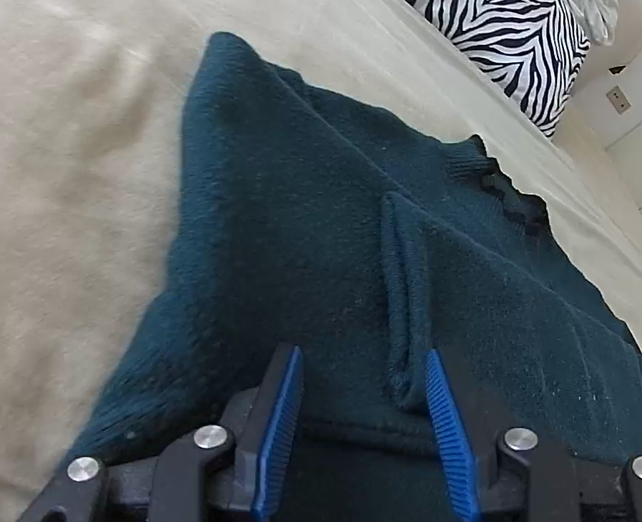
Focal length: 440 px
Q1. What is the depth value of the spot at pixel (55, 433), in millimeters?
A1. Depth: 84 mm.

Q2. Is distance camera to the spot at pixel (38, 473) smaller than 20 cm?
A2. yes

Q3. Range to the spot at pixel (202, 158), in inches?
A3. The depth is 5.7 in.

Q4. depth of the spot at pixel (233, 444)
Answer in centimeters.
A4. The spot at pixel (233, 444) sits about 7.8 cm away.

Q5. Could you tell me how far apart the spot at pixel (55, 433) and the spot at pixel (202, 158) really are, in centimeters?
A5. approx 9.9 cm

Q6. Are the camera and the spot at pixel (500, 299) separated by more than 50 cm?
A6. no

